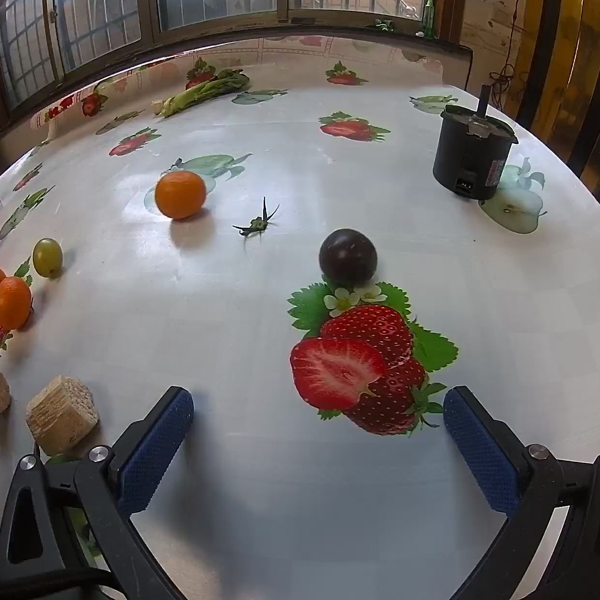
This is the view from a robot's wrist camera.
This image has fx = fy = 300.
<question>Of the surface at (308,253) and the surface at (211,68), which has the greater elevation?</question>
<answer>The surface at (211,68).</answer>
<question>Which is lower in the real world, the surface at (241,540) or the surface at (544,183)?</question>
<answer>The surface at (241,540).</answer>
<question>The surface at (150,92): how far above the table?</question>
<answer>2.0 centimetres.</answer>
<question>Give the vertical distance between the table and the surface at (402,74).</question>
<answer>2.1 centimetres.</answer>
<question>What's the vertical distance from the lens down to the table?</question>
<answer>11.4 centimetres.</answer>
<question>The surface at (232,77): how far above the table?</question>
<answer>2.7 centimetres.</answer>
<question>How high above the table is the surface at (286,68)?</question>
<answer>2.3 centimetres.</answer>
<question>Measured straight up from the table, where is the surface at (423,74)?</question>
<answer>2.8 centimetres.</answer>
